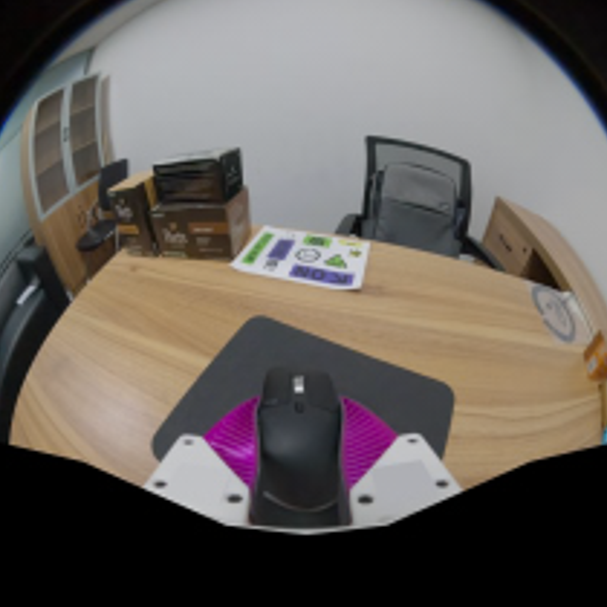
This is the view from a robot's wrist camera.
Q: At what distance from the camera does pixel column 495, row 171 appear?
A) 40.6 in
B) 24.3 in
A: A) 40.6 in
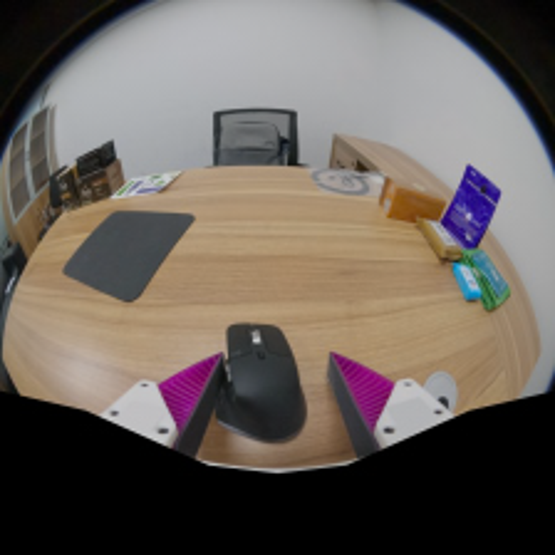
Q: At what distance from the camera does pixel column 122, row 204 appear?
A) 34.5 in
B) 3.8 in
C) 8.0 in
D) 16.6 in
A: D) 16.6 in
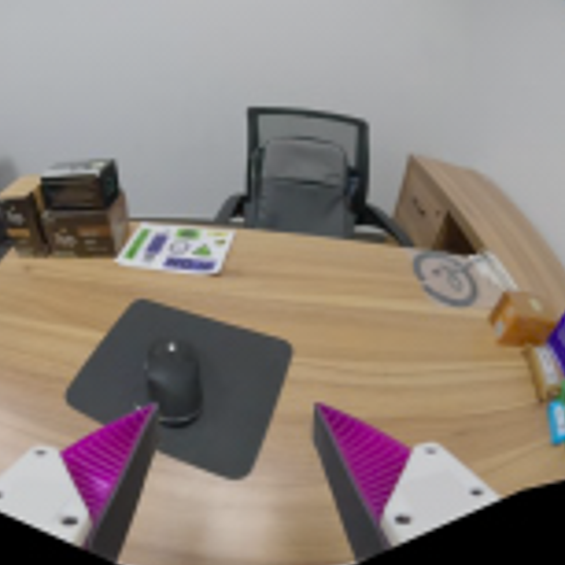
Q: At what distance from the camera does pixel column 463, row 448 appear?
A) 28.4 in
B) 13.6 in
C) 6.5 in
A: B) 13.6 in
